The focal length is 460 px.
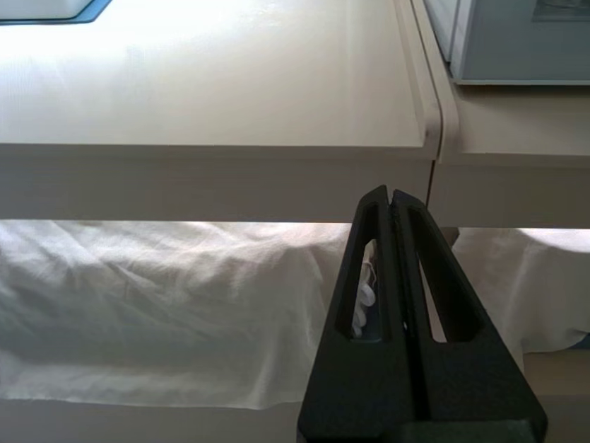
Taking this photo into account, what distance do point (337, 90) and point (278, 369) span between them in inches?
18.74

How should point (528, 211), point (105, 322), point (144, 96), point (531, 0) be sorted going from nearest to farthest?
1. point (531, 0)
2. point (528, 211)
3. point (144, 96)
4. point (105, 322)

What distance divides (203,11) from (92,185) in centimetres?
35.3

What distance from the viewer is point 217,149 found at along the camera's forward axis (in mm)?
432

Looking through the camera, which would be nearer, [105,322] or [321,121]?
[321,121]

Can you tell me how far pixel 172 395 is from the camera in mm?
806

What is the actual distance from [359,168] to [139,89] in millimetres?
256

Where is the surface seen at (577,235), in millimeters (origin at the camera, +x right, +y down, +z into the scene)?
(426, 21, 657)

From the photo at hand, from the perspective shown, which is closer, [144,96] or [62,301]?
[144,96]

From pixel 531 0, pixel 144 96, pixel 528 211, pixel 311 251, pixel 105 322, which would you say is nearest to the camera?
pixel 531 0

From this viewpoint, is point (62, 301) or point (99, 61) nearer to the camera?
point (99, 61)

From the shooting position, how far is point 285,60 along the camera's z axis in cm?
55.6

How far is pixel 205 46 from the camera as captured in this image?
599 millimetres

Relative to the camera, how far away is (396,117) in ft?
1.473

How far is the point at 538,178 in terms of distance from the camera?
416mm

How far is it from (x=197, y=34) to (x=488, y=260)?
0.558m

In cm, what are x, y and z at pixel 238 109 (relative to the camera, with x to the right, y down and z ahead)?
(-5.5, -11.2, 47.5)

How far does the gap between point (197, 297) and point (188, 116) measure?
370 mm

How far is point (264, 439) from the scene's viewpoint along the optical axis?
3.061 feet

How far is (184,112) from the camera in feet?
1.560

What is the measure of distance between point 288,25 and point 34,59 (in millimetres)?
314

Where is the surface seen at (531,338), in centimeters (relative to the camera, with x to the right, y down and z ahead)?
(39.9, 19.8, 74.5)

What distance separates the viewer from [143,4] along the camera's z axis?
0.732 metres
